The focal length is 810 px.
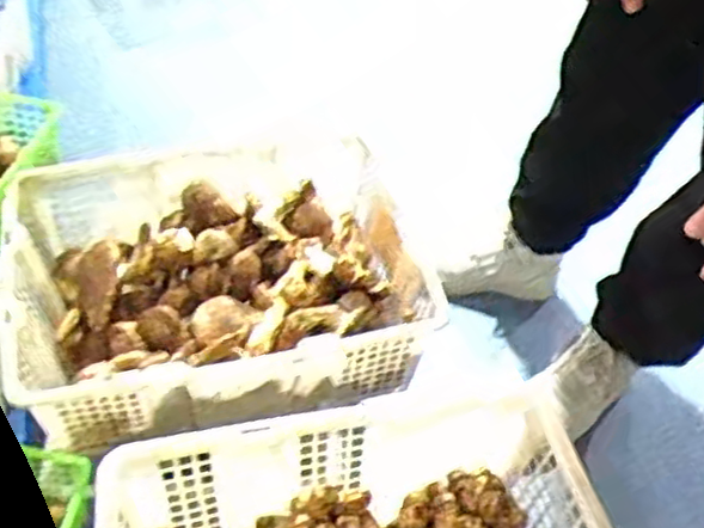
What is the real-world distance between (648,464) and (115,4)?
1.581 m

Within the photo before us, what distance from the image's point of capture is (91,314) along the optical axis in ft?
3.190

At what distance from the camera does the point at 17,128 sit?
3.797 feet

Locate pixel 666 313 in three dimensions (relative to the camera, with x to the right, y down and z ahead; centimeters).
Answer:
(39.5, 6.2, 101.0)

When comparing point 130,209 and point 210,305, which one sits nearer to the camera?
point 210,305

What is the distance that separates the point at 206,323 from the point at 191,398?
0.357 ft

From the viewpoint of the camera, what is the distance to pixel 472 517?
2.181ft

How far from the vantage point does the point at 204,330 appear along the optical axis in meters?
0.934

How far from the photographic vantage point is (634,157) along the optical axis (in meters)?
0.991

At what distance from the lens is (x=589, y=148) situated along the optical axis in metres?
0.971

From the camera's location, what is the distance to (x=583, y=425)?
114.5 centimetres

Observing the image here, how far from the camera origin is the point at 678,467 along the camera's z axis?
1111mm

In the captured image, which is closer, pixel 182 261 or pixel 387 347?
pixel 387 347

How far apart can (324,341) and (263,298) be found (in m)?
0.146

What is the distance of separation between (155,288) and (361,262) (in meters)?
0.261

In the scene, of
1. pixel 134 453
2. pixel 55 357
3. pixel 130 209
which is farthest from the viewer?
pixel 130 209

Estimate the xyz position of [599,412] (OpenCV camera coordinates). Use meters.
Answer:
(0.351, 0.211, 1.142)

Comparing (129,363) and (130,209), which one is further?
(130,209)

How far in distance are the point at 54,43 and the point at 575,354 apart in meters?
1.472

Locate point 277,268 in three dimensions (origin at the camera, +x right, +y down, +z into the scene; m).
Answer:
(-0.093, 0.005, 1.010)

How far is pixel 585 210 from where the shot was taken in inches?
41.28

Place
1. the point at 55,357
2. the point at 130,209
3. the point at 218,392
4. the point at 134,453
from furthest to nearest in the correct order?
the point at 130,209
the point at 55,357
the point at 218,392
the point at 134,453

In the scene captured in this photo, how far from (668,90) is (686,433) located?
1.588 feet
